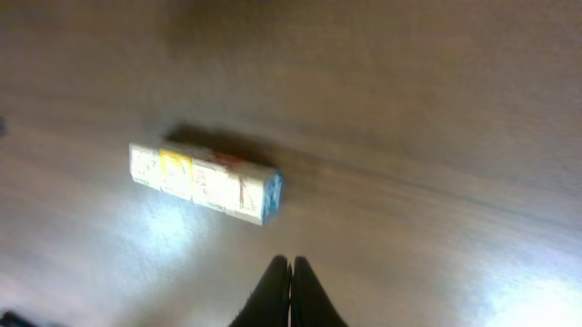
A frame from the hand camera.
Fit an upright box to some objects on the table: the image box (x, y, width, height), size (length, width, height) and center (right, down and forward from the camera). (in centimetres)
1. white rectangular box: [130, 144, 153, 81], [12.6, 3.6, 3.2], [-6.7, 0.8, 23.3] cm

